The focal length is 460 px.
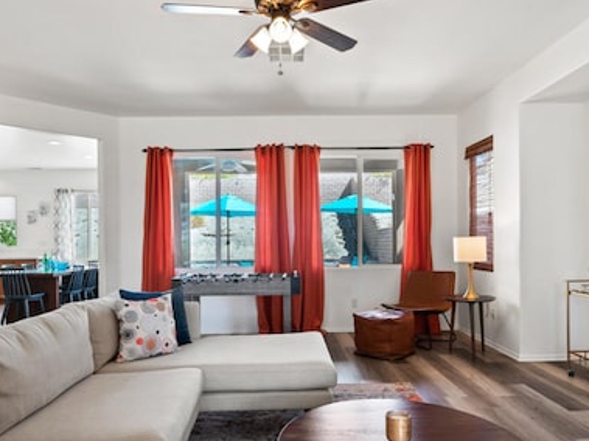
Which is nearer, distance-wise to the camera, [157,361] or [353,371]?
[157,361]

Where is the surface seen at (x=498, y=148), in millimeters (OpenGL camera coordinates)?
(2039, 714, -4679)

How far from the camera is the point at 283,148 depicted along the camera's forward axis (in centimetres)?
567

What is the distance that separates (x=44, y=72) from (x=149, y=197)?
1810mm

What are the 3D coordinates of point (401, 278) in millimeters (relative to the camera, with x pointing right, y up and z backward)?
(1303, -716, -5603)

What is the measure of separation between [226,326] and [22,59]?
11.4 ft

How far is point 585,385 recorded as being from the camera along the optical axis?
3.50 m

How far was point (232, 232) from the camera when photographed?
5876 mm

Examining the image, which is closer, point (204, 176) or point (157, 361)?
point (157, 361)

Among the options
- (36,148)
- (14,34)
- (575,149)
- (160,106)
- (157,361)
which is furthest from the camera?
(36,148)

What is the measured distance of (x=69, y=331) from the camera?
2405mm

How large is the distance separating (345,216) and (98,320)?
3.68m

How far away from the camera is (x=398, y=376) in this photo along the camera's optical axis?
3795 millimetres

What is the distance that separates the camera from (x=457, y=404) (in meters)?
3.13

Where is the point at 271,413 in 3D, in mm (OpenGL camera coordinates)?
(-156, -1304, -3060)

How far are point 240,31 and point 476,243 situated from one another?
295cm

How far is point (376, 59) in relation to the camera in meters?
3.95

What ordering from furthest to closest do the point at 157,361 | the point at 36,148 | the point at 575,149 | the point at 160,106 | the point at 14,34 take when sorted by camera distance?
the point at 36,148 > the point at 160,106 > the point at 575,149 > the point at 14,34 > the point at 157,361

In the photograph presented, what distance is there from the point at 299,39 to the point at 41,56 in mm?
2355

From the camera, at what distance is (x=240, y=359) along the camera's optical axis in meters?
2.81

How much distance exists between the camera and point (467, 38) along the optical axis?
3.57 metres

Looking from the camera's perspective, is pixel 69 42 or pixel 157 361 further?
pixel 69 42

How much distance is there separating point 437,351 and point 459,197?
6.64 ft
